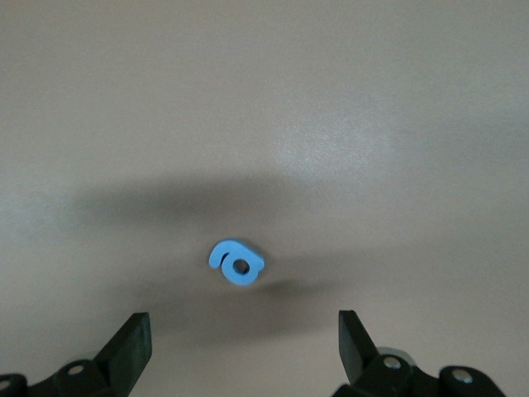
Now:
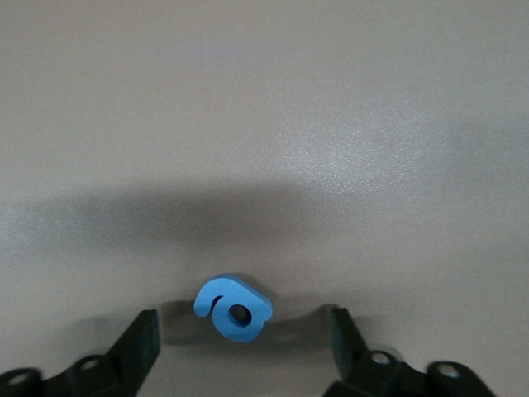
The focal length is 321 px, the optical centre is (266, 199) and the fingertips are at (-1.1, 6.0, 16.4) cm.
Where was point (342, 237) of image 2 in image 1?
[315, 212]
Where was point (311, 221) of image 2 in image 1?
[292, 200]
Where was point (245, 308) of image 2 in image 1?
[245, 262]
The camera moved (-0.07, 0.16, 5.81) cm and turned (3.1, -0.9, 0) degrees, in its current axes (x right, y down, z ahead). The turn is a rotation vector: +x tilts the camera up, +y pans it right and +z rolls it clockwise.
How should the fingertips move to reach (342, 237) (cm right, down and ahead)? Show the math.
Same point in image 1: (315, 212)
Lens distortion: small
Without the rotation = (315, 212) rotated by (-3.1, 0.9, 0) degrees = (320, 230)
Parallax in x = 320 − 342 = -22 px
Pixels from centre = 320 − 266 = 54 px
Depth = (focal length × move right − pixels from centre × move ahead) ÷ parallax = (321 × (-0.07) − 54 × 5.81) ÷ (-22) = (-22.47 − 313.74) ÷ (-22) = -336.21 ÷ (-22) = 15.3 cm
Right of the camera = (x − centre x) × depth ÷ focal length = (342 − 266) × 15.3 ÷ 321 = 3.6 cm
Down from the camera = (y − centre y) × depth ÷ focal length = (237 − 199) × 15.3 ÷ 321 = 1.8 cm
From the fingertips = (right, down, depth) − fingertips = (3.6, 1.8, 15.3) − (-1.1, 6.0, 16.4) = (4.7, -4.2, -1.1) cm
Between the fingers? no
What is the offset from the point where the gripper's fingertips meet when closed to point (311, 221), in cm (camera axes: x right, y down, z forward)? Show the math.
Same point in image 1: (292, 200)
Lens distortion: small
Without the rotation = (292, 200) rotated by (-3.1, 0.9, 0) degrees = (297, 217)
Parallax in x = 297 − 311 = -14 px
Pixels from centre = 297 − 266 = 31 px
Depth = (focal length × move right − pixels from centre × move ahead) ÷ parallax = (321 × (-0.07) − 31 × 5.81) ÷ (-14) = (-22.47 − 180.11) ÷ (-14) = -202.58 ÷ (-14) = 14.5 cm
Right of the camera = (x − centre x) × depth ÷ focal length = (311 − 266) × 14.5 ÷ 321 = 2.0 cm
Down from the camera = (y − centre y) × depth ÷ focal length = (221 − 199) × 14.5 ÷ 321 = 1.0 cm
From the fingertips = (right, down, depth) − fingertips = (2.0, 1.0, 14.5) − (-1.1, 6.0, 16.4) = (3.1, -5.0, -1.9) cm
Between the fingers? no
